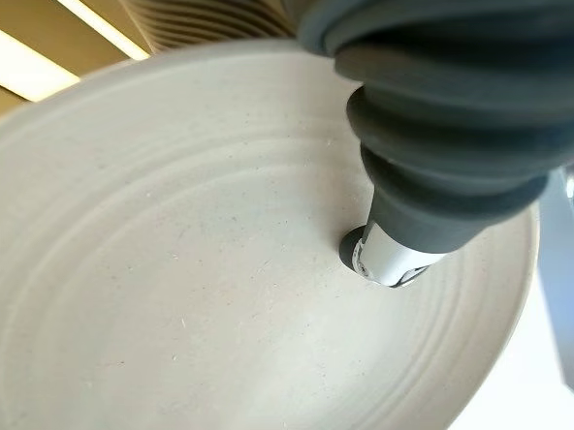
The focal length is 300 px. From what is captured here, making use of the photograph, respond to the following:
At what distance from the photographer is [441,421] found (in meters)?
0.159

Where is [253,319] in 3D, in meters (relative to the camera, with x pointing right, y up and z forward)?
(-0.015, -0.046, 0.130)

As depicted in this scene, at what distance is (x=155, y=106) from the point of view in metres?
0.084

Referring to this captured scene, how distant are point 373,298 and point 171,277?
0.303 ft

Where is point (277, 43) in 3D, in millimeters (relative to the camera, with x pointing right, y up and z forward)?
(-2, 45, 83)

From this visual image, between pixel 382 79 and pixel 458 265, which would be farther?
pixel 458 265

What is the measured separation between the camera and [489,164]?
6.2 cm

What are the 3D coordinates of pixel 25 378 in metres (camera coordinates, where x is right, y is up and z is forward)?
(-0.097, -0.061, 0.110)

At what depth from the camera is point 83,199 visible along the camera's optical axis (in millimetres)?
92

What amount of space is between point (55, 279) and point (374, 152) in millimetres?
110

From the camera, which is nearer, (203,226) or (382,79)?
(382,79)

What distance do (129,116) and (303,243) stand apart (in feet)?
0.245

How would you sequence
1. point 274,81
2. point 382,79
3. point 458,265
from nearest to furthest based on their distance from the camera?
point 382,79
point 274,81
point 458,265

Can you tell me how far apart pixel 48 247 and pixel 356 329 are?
0.130 m

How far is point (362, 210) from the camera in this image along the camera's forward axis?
4.94 inches

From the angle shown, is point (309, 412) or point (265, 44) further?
point (309, 412)

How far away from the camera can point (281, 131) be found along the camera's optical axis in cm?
10.5

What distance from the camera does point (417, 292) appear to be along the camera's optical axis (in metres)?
0.147

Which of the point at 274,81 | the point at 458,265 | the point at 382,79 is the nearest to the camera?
the point at 382,79

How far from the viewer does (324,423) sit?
14.8 cm

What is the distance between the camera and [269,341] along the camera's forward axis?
13.6 centimetres

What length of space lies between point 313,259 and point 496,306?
10.0 cm

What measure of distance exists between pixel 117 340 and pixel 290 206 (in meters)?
0.085
